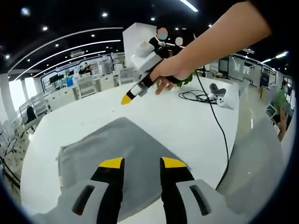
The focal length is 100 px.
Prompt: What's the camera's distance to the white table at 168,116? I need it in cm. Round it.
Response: The depth is 47 cm.

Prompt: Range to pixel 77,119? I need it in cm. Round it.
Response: Around 50 cm.

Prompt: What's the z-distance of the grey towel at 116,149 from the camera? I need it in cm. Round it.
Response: Close to 31 cm.

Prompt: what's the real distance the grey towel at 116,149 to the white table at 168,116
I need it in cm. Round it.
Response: Best guess: 28 cm.

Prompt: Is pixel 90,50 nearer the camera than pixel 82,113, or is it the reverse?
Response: Pixel 82,113 is nearer.

